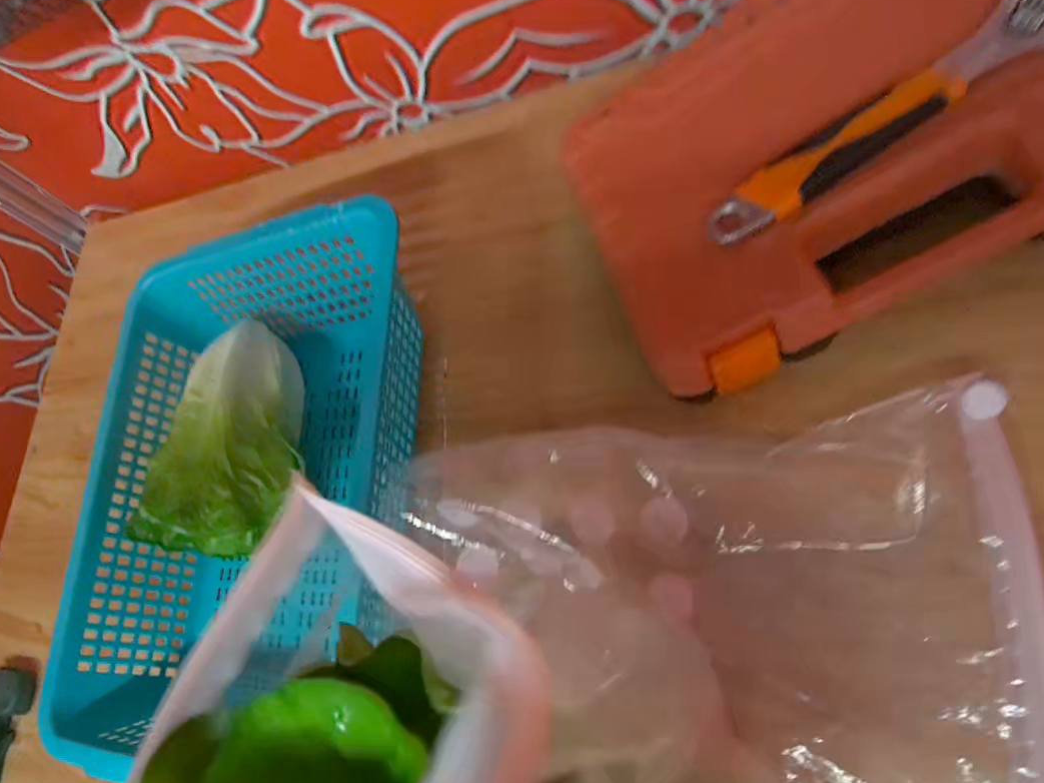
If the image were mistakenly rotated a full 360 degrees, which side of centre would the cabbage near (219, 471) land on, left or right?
left
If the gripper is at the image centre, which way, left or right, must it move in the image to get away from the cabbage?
right
